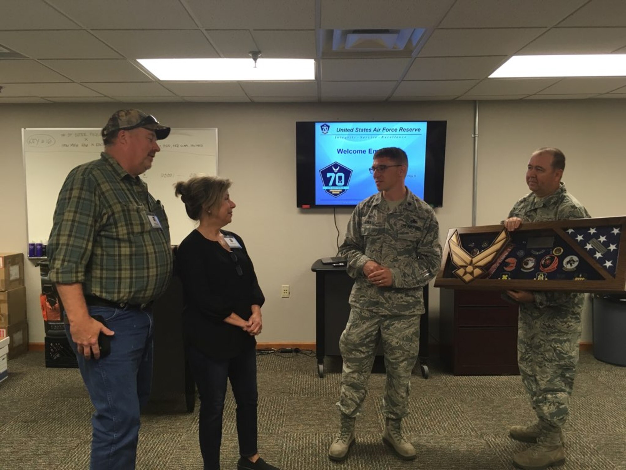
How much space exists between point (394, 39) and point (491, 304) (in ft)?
6.76

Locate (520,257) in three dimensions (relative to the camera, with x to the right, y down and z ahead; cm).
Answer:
(101, 11, 196)

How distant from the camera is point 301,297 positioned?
383 cm

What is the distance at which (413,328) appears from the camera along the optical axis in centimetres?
202

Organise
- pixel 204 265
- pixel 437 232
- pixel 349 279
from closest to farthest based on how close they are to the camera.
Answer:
pixel 204 265 < pixel 437 232 < pixel 349 279

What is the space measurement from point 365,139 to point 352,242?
5.62 ft

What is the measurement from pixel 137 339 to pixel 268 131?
104 inches

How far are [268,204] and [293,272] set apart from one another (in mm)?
684

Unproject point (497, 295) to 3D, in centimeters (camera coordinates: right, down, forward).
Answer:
(144, 47, 317)

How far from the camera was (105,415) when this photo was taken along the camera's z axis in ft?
4.44

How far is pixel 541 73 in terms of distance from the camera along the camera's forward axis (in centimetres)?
285

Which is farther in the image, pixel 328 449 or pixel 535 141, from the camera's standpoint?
pixel 535 141

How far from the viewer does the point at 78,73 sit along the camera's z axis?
9.14ft

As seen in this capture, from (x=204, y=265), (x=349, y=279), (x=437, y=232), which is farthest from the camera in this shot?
(x=349, y=279)

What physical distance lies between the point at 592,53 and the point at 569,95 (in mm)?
1013

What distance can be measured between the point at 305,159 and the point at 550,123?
2226mm

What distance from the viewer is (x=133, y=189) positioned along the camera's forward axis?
59.4 inches

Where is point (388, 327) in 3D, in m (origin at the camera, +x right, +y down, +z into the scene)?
(0.37, 0.45, 2.00)

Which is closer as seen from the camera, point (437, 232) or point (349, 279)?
point (437, 232)

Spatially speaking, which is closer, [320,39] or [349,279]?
[320,39]

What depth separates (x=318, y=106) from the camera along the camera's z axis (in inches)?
144

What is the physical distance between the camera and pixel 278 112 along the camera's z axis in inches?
145

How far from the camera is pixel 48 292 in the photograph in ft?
11.2
